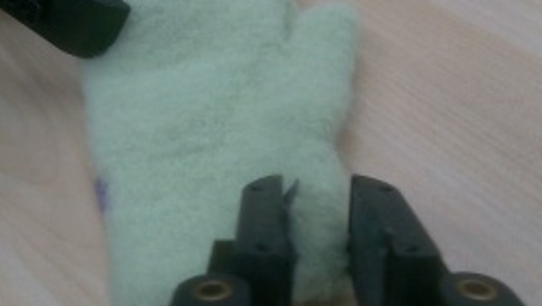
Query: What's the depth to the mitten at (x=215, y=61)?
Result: 120 millimeters.
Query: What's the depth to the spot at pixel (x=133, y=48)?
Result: 130 millimeters.
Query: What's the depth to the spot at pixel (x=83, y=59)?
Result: 140 millimeters.
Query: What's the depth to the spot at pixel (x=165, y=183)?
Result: 101 millimeters.
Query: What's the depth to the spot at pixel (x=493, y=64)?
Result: 140 millimeters.
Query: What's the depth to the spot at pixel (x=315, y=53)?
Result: 119 millimeters.
